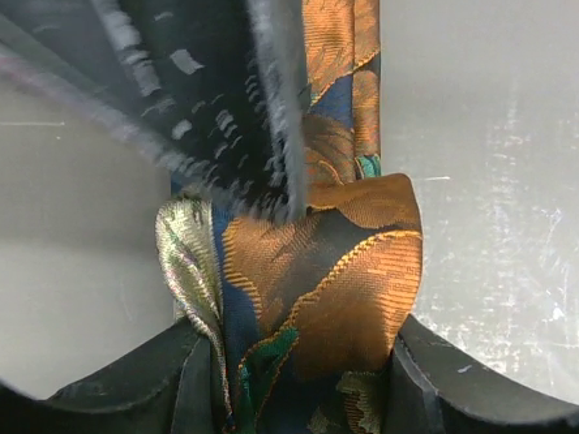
**what is distance between the surface at (x=222, y=330) and the surface at (x=28, y=319)
Use millimetres. Roughly is fine. Number only.**
92

**nearer the camera? the surface at (x=28, y=319) or the surface at (x=339, y=193)**
surface at (x=339, y=193)

**Looking at this photo, what's the depth of the surface at (x=492, y=55)? Use millimetres. Roughly is fine. Number only.**
162

**Please report the distance between the lens and the surface at (x=222, y=330). Use millimetres. Roughly is fine. Number only.**
106

**Depth estimate for the surface at (x=378, y=233), please. Use millimetres. Roughly is fine. Number only.**
100

